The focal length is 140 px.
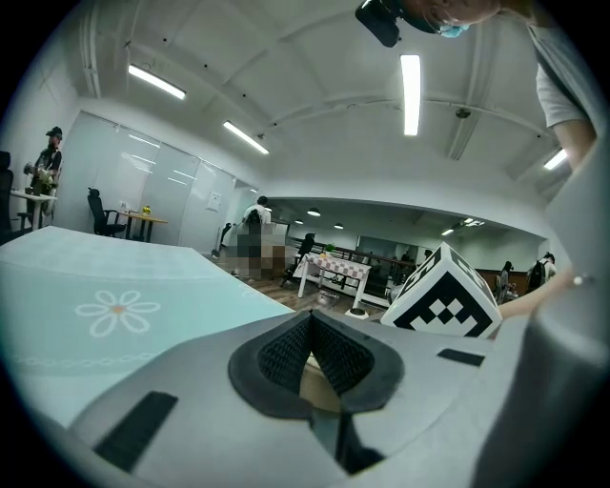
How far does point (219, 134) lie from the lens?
9.416 feet

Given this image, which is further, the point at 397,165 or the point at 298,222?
the point at 298,222

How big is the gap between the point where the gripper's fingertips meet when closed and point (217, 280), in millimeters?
418

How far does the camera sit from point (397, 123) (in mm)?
2010

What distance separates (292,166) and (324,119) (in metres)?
1.725

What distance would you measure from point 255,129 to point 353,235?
4.178 metres

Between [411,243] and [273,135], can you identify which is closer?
[273,135]

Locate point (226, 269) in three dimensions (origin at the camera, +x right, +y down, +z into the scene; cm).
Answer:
(-170.3, 57.4, 280.8)

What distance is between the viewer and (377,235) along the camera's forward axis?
4.438 metres

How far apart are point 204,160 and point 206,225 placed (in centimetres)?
161.5

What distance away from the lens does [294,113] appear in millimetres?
2525

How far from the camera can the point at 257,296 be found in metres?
0.389

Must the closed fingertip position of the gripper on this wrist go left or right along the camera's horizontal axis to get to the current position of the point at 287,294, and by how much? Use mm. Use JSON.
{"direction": "left", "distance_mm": 321}

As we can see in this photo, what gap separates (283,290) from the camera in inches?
94.25

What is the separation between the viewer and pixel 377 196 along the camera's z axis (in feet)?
9.002

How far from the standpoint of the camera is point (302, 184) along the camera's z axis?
374.7cm

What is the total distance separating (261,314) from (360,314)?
1423mm

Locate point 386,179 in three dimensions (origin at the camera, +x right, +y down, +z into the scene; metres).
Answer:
(1.681, -1.321, 2.661)

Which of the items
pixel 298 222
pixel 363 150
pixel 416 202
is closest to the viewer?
pixel 416 202

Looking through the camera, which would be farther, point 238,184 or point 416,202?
point 238,184

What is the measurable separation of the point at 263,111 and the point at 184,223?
123.83 inches

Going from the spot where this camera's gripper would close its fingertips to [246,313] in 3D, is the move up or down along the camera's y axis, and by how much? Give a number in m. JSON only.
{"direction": "down", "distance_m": 0.105}

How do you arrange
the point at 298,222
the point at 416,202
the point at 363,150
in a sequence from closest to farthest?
the point at 416,202 → the point at 363,150 → the point at 298,222

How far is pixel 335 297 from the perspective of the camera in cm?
255.1

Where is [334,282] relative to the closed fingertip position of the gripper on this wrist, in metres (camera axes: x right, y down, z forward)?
(0.643, 0.897, 3.180)

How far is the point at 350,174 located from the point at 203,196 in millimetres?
3558

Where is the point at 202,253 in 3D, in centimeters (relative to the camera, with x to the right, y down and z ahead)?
(-267.1, 27.6, 323.3)
